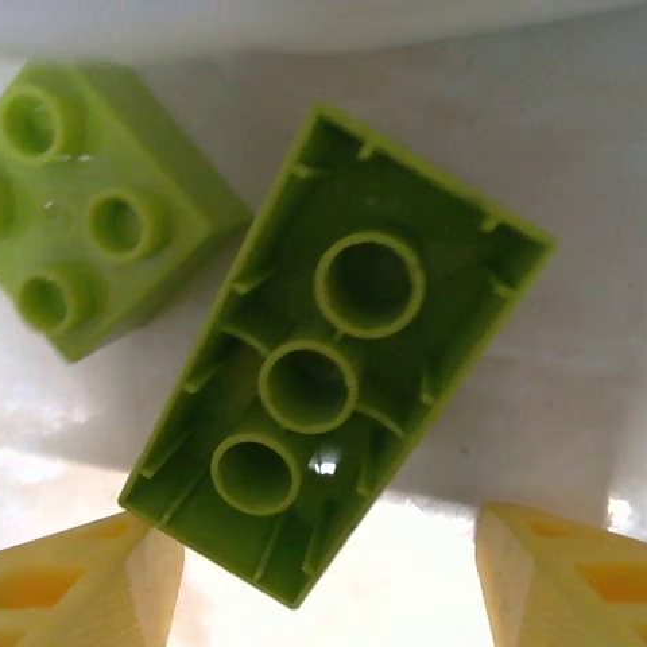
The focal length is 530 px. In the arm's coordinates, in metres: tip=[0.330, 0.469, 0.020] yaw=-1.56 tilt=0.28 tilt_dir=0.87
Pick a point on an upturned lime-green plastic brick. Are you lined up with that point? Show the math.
Upturned lime-green plastic brick: pixel (340, 351)
Spot straight below the gripper: (330, 529)
Error right in the image ~ 0.004 m
Error up in the image ~ 0.040 m
Image right, in the arm's axes = (cos(yaw), sin(yaw)) = (cos(-1.56), sin(-1.56)) = (0.011, -1.000)
Image up, in the arm's axes = (-sin(yaw), cos(yaw)) = (1.000, 0.011)
Move = error right * image right + error up * image up = 0.004 * (0.011, -1.000) + 0.040 * (1.000, 0.011) = (0.040, -0.004) m
New position = tip + move = (0.330, 0.469) + (0.040, -0.004) = (0.370, 0.465) m
Length of the move = sqrt(0.040**2 + (-0.004)**2) = 0.040 m
Lined up (within 0.02 m)? 0.040 >= 0.02, so no
